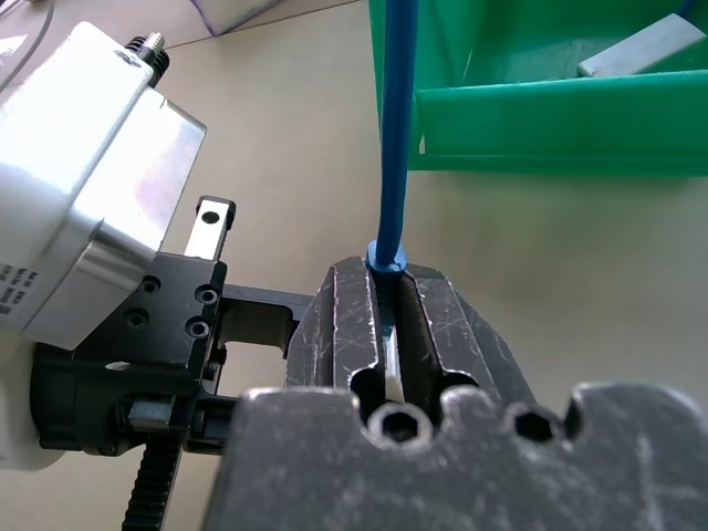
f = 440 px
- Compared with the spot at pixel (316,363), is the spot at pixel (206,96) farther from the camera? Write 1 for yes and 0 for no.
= 1
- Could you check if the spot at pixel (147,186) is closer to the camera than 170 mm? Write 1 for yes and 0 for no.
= 1
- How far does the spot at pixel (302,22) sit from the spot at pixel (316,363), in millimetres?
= 271
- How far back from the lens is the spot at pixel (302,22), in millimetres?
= 277
